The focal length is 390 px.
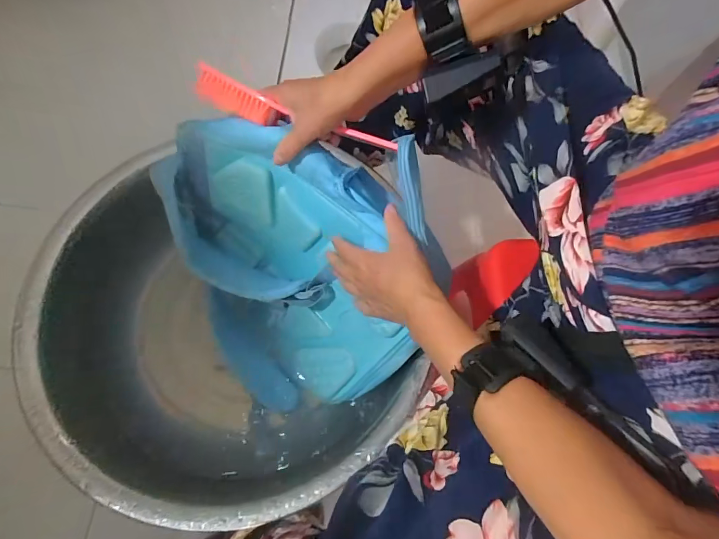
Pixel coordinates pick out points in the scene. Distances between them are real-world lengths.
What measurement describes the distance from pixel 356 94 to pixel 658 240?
0.268 metres

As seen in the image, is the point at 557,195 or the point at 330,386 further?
the point at 330,386

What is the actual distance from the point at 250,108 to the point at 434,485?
0.401 meters

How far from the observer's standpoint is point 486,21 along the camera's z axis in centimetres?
32.5

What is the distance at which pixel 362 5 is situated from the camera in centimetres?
103.5

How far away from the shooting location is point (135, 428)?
1.797 ft

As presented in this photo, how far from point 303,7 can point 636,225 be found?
108.6 cm

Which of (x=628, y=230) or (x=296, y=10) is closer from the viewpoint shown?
(x=628, y=230)

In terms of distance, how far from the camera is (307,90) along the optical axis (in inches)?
15.23

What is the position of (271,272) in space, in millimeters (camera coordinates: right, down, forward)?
(-134, 4, 592)

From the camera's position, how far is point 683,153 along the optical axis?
21.8 centimetres

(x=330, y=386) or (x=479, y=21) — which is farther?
(x=330, y=386)

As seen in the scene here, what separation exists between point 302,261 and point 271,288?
56mm

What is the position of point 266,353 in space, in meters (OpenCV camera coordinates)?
(-0.143, 0.127, 0.590)

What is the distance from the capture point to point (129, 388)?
0.581m

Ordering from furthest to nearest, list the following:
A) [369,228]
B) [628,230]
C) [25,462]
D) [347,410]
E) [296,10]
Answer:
1. [296,10]
2. [25,462]
3. [347,410]
4. [369,228]
5. [628,230]

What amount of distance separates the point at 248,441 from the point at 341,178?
16.76 inches

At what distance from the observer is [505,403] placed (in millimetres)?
258

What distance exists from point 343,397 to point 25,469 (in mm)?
572

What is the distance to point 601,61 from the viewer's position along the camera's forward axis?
39.3 centimetres

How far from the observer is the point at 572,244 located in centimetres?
32.1

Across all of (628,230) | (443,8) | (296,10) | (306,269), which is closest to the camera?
(628,230)

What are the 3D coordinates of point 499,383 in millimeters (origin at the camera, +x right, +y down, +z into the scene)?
(97, 80, 270)
